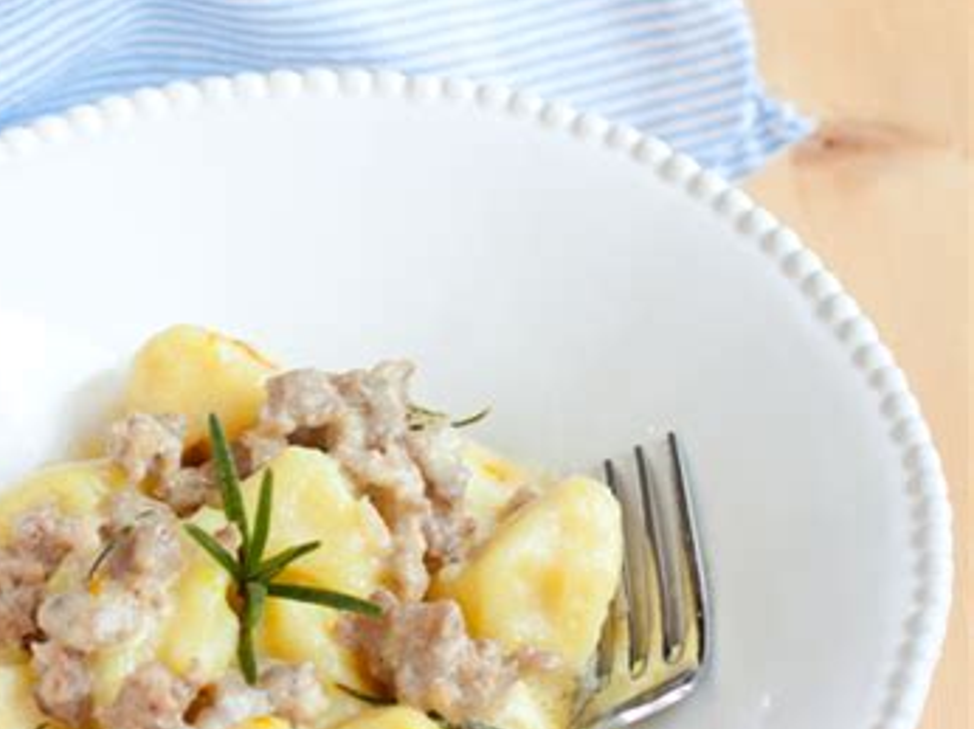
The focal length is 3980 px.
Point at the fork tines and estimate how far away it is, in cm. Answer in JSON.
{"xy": [660, 558], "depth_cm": 68.9}
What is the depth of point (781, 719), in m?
0.653
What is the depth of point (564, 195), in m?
0.742
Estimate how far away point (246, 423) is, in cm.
70.8
